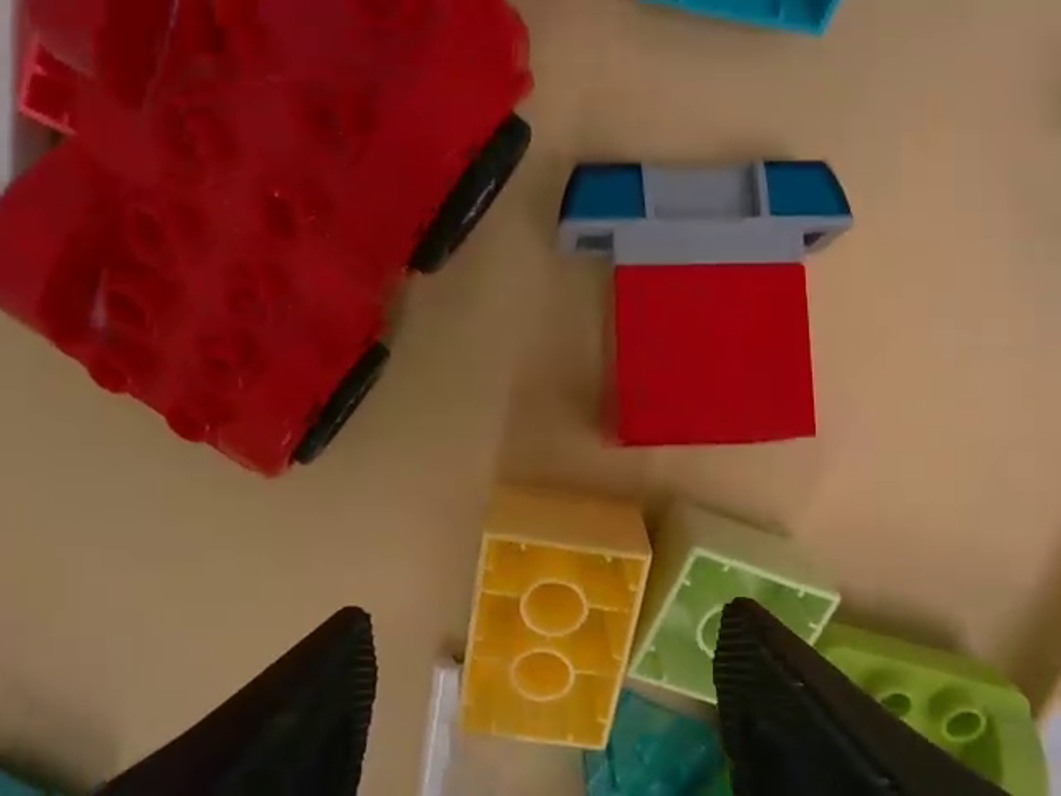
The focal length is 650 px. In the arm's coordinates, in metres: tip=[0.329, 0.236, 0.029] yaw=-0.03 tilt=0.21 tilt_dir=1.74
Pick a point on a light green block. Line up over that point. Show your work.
Light green block: pixel (952, 697)
Spot straight below the gripper: (555, 535)
Error right in the image: about 0.085 m
Error up in the image: about -0.039 m
Image right, in the arm's axes = (cos(yaw), sin(yaw)) = (cos(-0.03), sin(-0.03)) = (1.000, -0.030)
Image up, in the arm's axes = (-sin(yaw), cos(yaw)) = (0.030, 1.000)
Move = error right * image right + error up * image up = 0.085 * (1.000, -0.030) + (-0.039) * (0.030, 1.000) = (0.084, -0.042) m
Goal = tip + move = (0.329, 0.236) + (0.084, -0.042) = (0.413, 0.194) m
Distance to move = sqrt(0.084^2 + (-0.042)^2) = 0.094 m
Lined up before the move (within 0.02 m)? 0.094 >= 0.02, so no
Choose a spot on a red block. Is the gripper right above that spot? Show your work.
Red block: pixel (713, 339)
Spot straight below the gripper: (555, 535)
Error right in the image: about 0.028 m
Error up in the image: about 0.040 m
Image right, in the arm's axes = (cos(yaw), sin(yaw)) = (cos(-0.03), sin(-0.03)) = (1.000, -0.030)
Image up, in the arm's axes = (-sin(yaw), cos(yaw)) = (0.030, 1.000)
Move = error right * image right + error up * image up = 0.028 * (1.000, -0.030) + 0.040 * (0.030, 1.000) = (0.029, 0.039) m
Goal = tip + move = (0.329, 0.236) + (0.029, 0.039) = (0.358, 0.275) m
Distance to move = sqrt(0.029^2 + 0.039^2) = 0.049 m
Lined up (within 0.02 m)? 0.049 >= 0.02, so no
